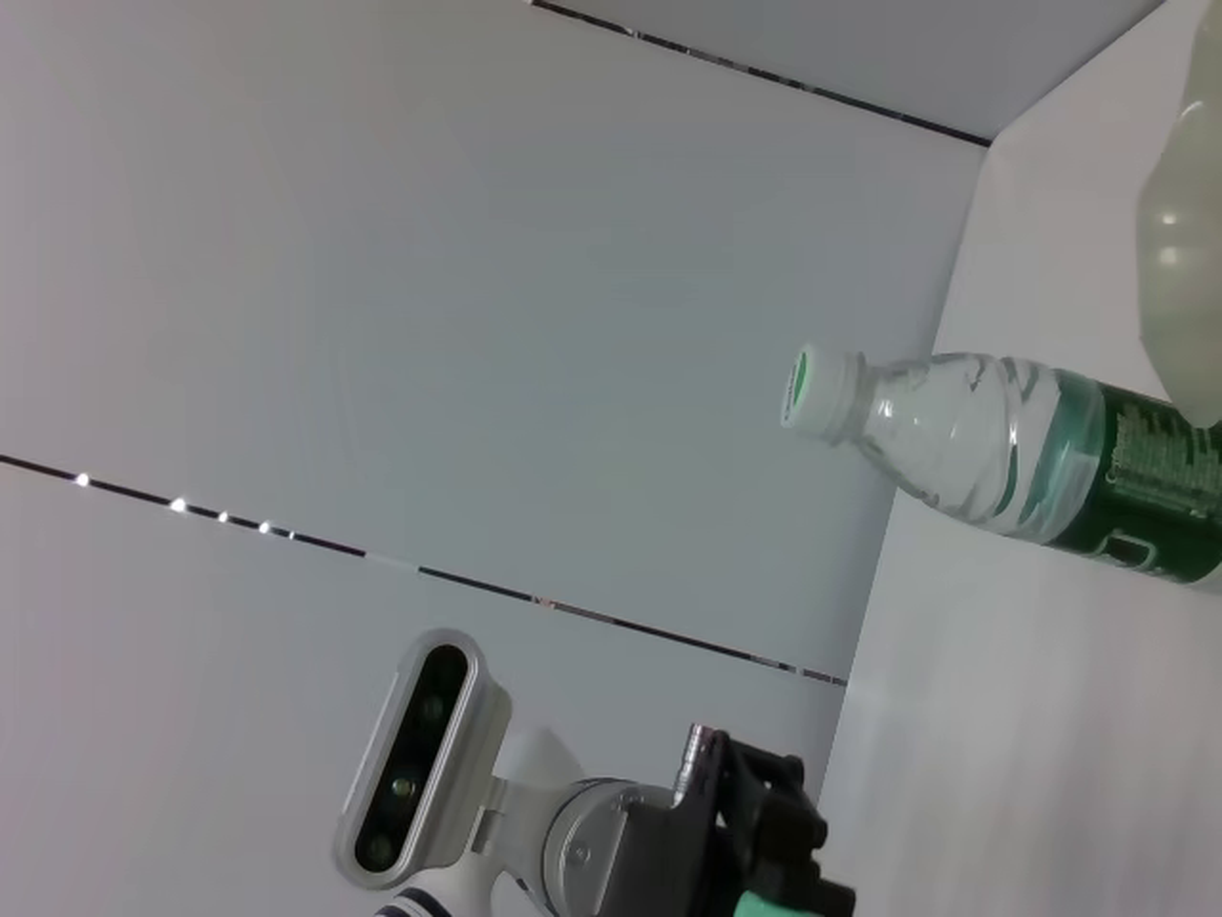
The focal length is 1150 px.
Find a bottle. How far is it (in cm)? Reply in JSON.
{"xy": [1037, 453], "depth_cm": 37.7}
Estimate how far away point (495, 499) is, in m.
0.81
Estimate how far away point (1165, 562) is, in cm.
38.9
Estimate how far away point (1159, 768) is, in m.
0.44
